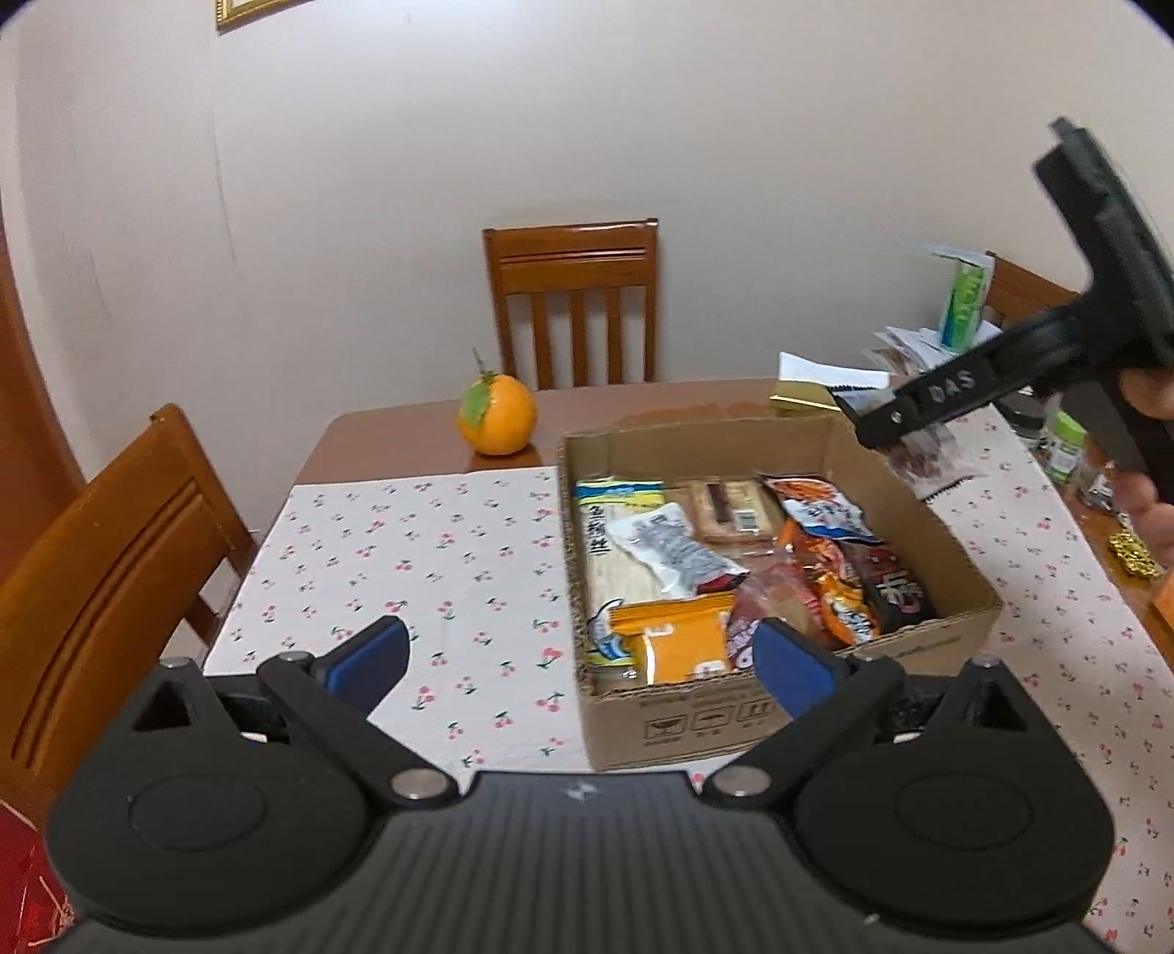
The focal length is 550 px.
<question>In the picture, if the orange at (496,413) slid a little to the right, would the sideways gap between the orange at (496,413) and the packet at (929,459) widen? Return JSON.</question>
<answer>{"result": "no"}</answer>
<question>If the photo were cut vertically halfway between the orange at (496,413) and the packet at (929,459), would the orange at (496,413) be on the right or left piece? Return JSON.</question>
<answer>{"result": "left"}</answer>
